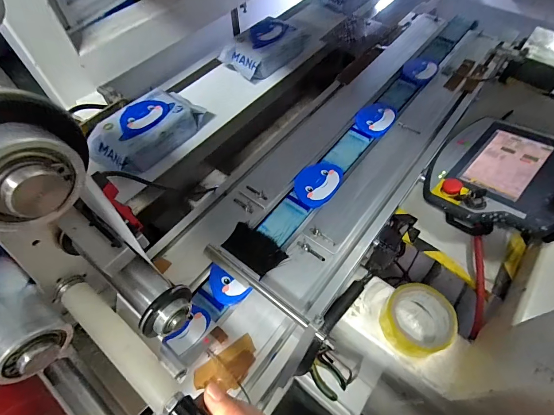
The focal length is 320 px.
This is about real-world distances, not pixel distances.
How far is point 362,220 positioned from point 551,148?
33.8cm

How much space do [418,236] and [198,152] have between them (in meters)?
0.443

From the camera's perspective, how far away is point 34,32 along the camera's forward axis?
25.91 inches

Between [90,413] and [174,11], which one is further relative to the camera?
[174,11]

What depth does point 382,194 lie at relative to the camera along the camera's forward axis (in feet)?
1.730

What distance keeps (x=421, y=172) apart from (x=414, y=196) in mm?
45

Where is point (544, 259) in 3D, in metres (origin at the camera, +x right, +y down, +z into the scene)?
(0.376, 0.073, 0.446)

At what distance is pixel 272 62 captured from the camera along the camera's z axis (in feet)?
2.450

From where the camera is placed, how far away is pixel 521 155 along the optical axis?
529mm

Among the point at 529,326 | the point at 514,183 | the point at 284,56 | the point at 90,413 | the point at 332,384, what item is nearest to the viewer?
the point at 90,413

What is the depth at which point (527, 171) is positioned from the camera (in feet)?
1.665

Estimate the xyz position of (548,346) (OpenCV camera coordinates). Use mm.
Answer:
(264, 136, 309)

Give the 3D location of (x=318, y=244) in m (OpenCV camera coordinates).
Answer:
(0.062, 0.055, 0.473)

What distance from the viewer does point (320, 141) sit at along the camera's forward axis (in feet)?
1.914

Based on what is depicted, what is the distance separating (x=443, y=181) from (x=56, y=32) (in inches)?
33.15

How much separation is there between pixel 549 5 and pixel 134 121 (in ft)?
4.546

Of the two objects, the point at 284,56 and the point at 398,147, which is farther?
the point at 284,56

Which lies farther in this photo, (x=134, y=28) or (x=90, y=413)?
(x=134, y=28)

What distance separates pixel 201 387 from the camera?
14.65 inches

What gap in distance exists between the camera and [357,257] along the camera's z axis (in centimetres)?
47.7

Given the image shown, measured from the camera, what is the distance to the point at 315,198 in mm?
515

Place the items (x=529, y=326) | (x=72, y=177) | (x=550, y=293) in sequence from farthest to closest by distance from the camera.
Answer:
1. (x=550, y=293)
2. (x=529, y=326)
3. (x=72, y=177)

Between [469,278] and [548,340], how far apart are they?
16.9 centimetres
